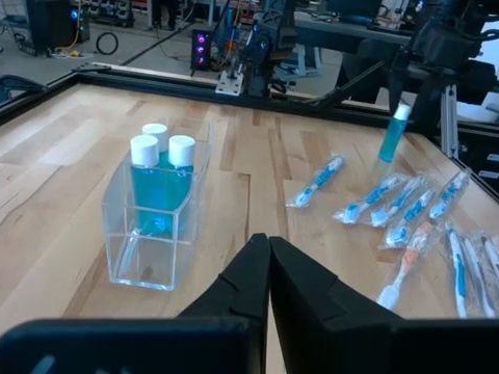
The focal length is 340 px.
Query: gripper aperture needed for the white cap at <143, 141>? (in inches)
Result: 0.8 inches.
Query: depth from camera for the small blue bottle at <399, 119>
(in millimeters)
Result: 491 millimeters.
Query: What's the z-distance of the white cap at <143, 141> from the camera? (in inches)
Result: 10.4 inches.
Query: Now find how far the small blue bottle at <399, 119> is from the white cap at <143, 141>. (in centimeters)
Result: 39.1 centimeters.
